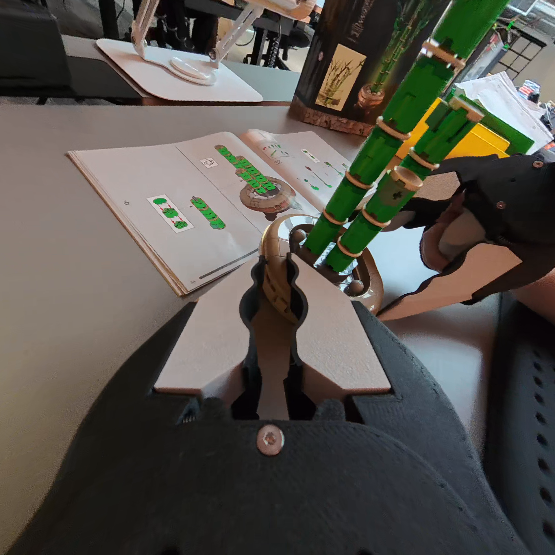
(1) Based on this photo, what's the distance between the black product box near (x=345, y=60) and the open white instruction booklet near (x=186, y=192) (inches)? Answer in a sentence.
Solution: The distance of the black product box near (x=345, y=60) from the open white instruction booklet near (x=186, y=192) is about 15.1 in.
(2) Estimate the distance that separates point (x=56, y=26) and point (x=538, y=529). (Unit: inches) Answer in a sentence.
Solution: The distance from point (x=56, y=26) to point (x=538, y=529) is 21.8 in.
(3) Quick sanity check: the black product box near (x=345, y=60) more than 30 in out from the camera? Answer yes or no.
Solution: no
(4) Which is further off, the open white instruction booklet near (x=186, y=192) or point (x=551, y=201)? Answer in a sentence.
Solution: Between the open white instruction booklet near (x=186, y=192) and point (x=551, y=201), the one lying at greater depth is the open white instruction booklet near (x=186, y=192).
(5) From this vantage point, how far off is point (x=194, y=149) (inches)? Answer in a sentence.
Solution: The camera depth at point (x=194, y=149) is 10.8 in.
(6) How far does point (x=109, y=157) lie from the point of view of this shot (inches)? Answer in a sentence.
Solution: Looking through the camera, point (x=109, y=157) is about 8.8 in away.
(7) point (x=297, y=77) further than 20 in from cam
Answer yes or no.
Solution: yes
